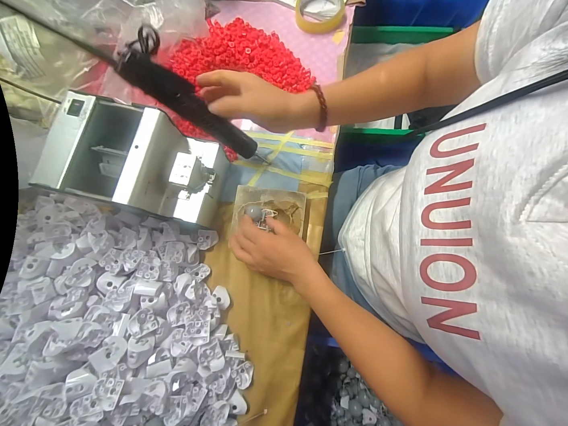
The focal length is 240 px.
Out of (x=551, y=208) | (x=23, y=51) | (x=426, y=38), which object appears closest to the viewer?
(x=551, y=208)

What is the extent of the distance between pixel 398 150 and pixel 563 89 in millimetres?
694

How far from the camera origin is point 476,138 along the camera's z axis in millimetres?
183

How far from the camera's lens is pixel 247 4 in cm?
51.1

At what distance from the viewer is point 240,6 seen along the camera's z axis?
506 mm

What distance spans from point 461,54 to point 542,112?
0.149 m

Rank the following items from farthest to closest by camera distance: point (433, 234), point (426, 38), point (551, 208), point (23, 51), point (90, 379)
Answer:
point (426, 38)
point (23, 51)
point (90, 379)
point (433, 234)
point (551, 208)

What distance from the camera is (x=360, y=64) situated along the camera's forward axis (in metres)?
0.855

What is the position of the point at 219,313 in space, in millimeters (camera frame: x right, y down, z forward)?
(-99, 155, 374)

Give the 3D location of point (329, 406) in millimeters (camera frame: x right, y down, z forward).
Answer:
(120, 513, 640)

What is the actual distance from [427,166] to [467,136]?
0.116 feet

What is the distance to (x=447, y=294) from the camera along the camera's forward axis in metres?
0.178

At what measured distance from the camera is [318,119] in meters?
0.308

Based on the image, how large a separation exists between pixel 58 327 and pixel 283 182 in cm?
37.0

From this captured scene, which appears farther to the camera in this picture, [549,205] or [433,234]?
[433,234]

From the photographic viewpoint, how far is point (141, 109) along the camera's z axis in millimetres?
304

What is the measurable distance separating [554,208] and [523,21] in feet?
0.507

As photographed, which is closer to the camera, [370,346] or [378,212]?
[370,346]

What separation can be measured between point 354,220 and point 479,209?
0.243 m

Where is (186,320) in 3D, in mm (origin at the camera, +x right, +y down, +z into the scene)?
(-146, 160, 361)

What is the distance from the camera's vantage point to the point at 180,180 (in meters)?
0.327

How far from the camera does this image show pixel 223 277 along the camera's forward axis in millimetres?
397
